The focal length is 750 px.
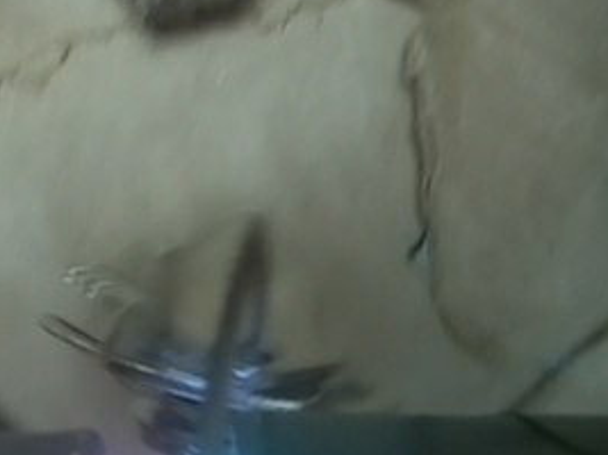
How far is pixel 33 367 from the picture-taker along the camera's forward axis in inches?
5.59

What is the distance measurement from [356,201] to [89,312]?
58 mm

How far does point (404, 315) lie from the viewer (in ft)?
0.528

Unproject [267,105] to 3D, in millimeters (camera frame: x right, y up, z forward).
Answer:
(-7, 24, 150)

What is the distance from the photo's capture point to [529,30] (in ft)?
0.525

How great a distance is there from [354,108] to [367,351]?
0.050 metres

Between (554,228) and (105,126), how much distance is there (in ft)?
0.309

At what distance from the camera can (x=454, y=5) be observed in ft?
0.508

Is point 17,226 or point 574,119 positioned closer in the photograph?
point 17,226

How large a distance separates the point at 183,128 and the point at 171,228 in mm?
20

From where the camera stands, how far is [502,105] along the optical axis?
160mm

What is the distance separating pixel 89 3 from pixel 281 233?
0.059 m

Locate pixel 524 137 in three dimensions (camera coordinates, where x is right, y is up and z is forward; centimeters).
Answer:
(4.5, 1.8, 16.3)

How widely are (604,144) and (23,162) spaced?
0.118 meters

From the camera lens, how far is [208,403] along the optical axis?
15.2 cm

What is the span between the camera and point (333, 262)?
0.157 m

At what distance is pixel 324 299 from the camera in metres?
0.157

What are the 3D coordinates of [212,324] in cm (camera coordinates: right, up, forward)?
(-1.8, -1.9, 15.1)

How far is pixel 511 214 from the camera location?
16.4 centimetres
